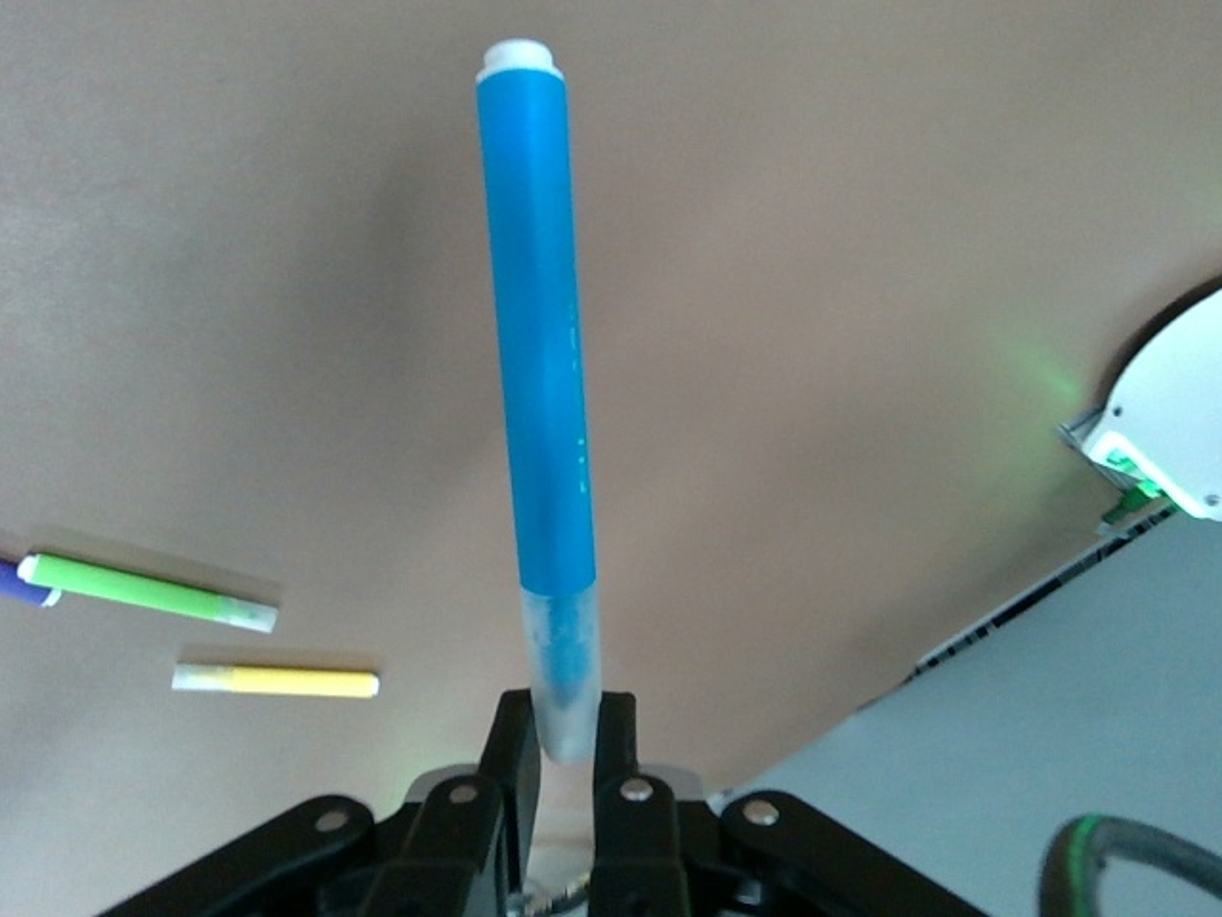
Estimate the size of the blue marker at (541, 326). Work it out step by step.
Real span ≈ 13.3 cm
Edge pixels: (516, 40), (580, 759)
Apparent span = sqrt((580 - 516)^2 + (759 - 40)^2) = 722 px
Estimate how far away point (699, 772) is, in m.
0.82
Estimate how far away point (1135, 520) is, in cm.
53.5
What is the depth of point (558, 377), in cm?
12.9
